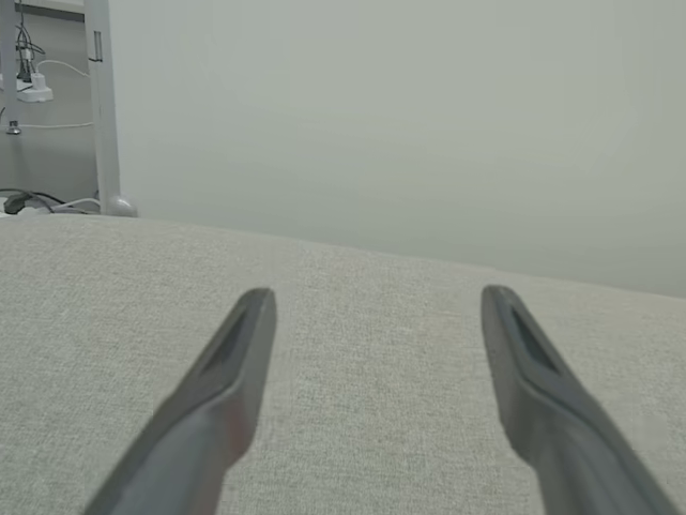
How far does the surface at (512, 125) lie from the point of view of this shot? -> 62.9 centimetres
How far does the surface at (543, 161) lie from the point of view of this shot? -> 64.9 centimetres
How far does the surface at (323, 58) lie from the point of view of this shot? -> 60.9 centimetres
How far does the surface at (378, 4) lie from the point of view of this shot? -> 57.4 centimetres
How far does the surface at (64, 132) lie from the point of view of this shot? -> 154.9 centimetres
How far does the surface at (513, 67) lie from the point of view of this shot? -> 59.6 centimetres
